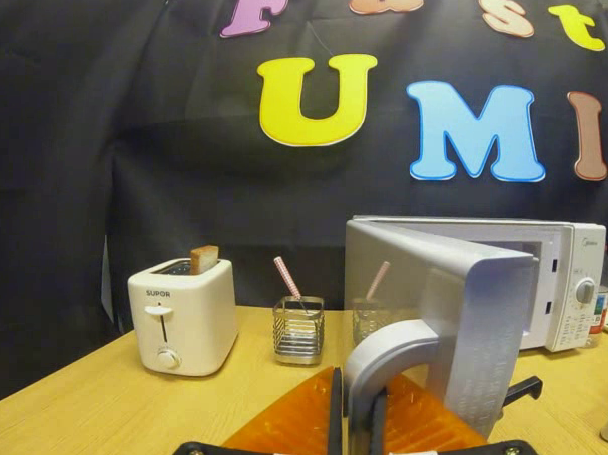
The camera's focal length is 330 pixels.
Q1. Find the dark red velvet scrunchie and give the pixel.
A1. can't see any dark red velvet scrunchie

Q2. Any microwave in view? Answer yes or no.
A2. yes

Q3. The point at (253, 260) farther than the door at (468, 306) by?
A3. around 71.1 centimetres

